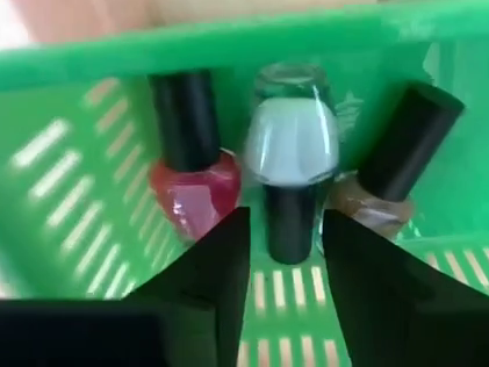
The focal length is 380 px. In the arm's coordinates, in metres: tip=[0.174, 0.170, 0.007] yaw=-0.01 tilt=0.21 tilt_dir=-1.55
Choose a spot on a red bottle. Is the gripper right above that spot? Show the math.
Red bottle: at (193, 186)
Spot straight below the gripper: (287, 215)
Error right in the image ~ -0.027 m
Error up in the image ~ 0.012 m
Image right, in the arm's axes = (cos(yaw), sin(yaw)) = (cos(-0.01), sin(-0.01)) = (1.000, -0.010)
Image up, in the arm's axes = (-sin(yaw), cos(yaw)) = (0.010, 1.000)
Move = error right * image right + error up * image up = -0.027 * (1.000, -0.010) + 0.012 * (0.010, 1.000) = (-0.027, 0.012) m
Goal = tip + move = (0.174, 0.170) + (-0.027, 0.012) = (0.147, 0.182) m
Length of the move = sqrt((-0.027)**2 + 0.012**2) = 0.030 m
Lined up (within 0.02 m)? 0.030 >= 0.02, so no
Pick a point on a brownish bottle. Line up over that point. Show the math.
Brownish bottle: at (379, 200)
Spot straight below the gripper: (287, 215)
Error right in the image ~ 0.027 m
Error up in the image ~ 0.004 m
Image right, in the arm's axes = (cos(yaw), sin(yaw)) = (cos(-0.01), sin(-0.01)) = (1.000, -0.010)
Image up, in the arm's axes = (-sin(yaw), cos(yaw)) = (0.010, 1.000)
Move = error right * image right + error up * image up = 0.027 * (1.000, -0.010) + 0.004 * (0.010, 1.000) = (0.027, 0.004) m
Goal = tip + move = (0.174, 0.170) + (0.027, 0.004) = (0.201, 0.174) m
Length of the move = sqrt(0.027**2 + 0.004**2) = 0.027 m
Lined up before the move (within 0.02 m)? 0.027 >= 0.02, so no
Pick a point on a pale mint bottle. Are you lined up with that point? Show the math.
Pale mint bottle: at (290, 143)
Spot straight below the gripper: (287, 215)
Error right in the image ~ -0.001 m
Error up in the image ~ 0.027 m
Image right, in the arm's axes = (cos(yaw), sin(yaw)) = (cos(-0.01), sin(-0.01)) = (1.000, -0.010)
Image up, in the arm's axes = (-sin(yaw), cos(yaw)) = (0.010, 1.000)
Move = error right * image right + error up * image up = -0.001 * (1.000, -0.010) + 0.027 * (0.010, 1.000) = (-0.001, 0.027) m
Goal = tip + move = (0.174, 0.170) + (-0.001, 0.027) = (0.173, 0.197) m
Length of the move = sqrt((-0.001)**2 + 0.027**2) = 0.027 m
Lined up (within 0.02 m)? 0.027 >= 0.02, so no
